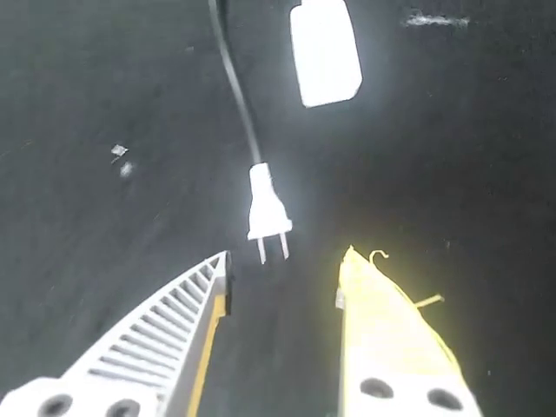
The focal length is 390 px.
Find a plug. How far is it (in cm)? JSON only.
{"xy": [269, 221], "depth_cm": 21.2}
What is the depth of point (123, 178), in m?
0.23
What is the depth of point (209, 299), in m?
0.10
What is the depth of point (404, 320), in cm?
9.2
